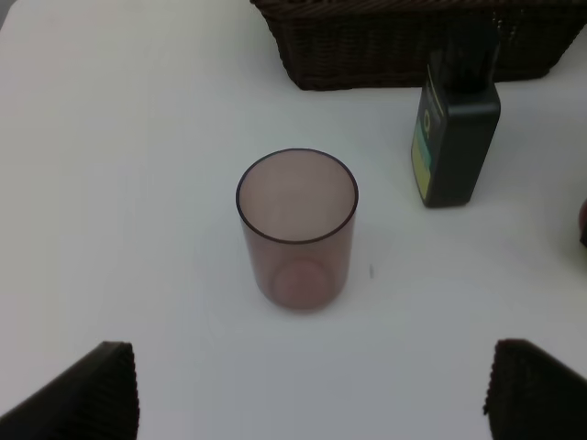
Prompt: Where is the dark bottle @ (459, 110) relative to the mauve cup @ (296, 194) in the image, left or right?
Response: right

Prompt: Is the dark basket @ (337, 45) sitting left or right of the dark bottle in the photo?
Response: left

Prompt: With this view, which vertical direction should the gripper go to avoid bumping into the dark basket @ (337, 45)?
Response: down

